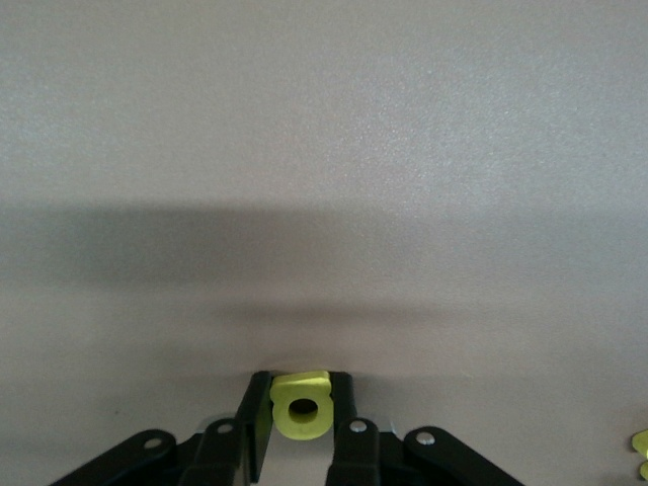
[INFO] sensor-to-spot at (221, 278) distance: 15 centimeters
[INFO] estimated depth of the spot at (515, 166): 15 centimeters
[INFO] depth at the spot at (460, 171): 15 centimeters
